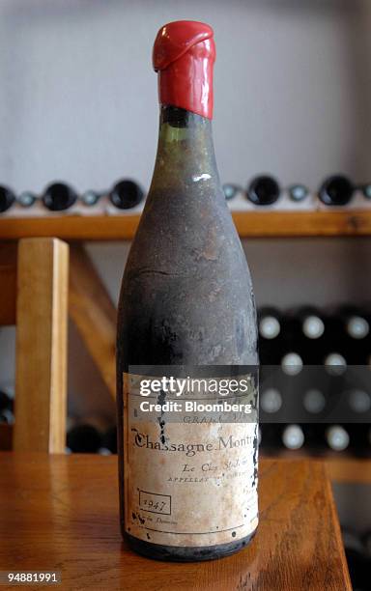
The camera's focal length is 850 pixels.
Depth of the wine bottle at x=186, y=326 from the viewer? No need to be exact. 18 inches
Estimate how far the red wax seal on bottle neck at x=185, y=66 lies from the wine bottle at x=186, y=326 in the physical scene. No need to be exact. 6 inches
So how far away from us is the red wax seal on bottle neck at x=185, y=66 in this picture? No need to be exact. 18 inches
